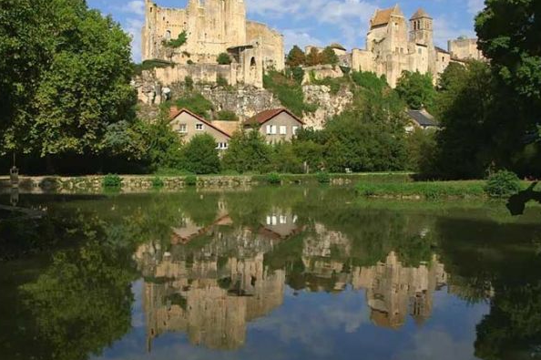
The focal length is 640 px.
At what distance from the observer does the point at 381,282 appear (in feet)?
41.5

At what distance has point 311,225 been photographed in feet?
73.4

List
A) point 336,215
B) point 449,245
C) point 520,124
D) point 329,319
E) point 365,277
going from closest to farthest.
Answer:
point 520,124 < point 329,319 < point 365,277 < point 449,245 < point 336,215

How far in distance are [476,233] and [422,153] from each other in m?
27.6

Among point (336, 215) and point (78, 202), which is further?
point (78, 202)

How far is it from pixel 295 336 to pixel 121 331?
249cm

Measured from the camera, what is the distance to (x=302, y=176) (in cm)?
5507

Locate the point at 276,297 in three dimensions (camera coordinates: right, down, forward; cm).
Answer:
(11, 211, 1155)

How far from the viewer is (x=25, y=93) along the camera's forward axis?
74.2ft

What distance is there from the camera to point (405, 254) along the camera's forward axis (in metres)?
15.9

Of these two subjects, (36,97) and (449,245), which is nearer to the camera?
(449,245)

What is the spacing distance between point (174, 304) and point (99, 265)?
391cm

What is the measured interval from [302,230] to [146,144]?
112 ft

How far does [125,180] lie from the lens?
155 ft

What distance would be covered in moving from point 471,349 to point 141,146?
43.6 metres

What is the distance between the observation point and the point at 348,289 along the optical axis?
40.0ft

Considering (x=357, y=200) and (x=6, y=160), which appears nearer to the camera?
(x=357, y=200)

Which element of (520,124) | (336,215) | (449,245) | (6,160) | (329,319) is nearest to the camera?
(520,124)

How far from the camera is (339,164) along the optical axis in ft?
204

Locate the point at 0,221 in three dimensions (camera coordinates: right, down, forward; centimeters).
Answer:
(-647, 100, 1544)

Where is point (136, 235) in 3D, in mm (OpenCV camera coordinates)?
(-4034, 1667, 19309)

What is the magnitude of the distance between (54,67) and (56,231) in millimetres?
27367

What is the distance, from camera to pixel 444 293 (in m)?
11.7
